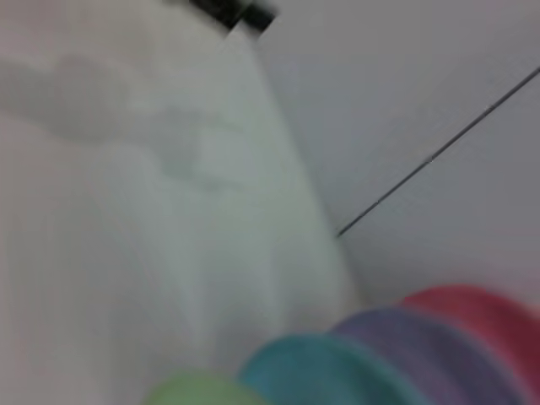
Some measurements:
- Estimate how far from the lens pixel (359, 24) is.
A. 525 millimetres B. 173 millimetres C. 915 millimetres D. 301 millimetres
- A. 525 millimetres
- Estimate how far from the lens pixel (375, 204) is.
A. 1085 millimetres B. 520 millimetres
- B. 520 millimetres
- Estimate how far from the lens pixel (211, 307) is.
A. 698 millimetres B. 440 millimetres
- B. 440 millimetres
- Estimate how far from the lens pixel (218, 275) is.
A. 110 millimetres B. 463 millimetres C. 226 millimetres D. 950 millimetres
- B. 463 millimetres
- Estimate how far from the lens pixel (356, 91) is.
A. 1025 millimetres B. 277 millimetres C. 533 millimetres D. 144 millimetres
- C. 533 millimetres
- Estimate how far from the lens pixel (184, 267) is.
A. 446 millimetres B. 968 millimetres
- A. 446 millimetres
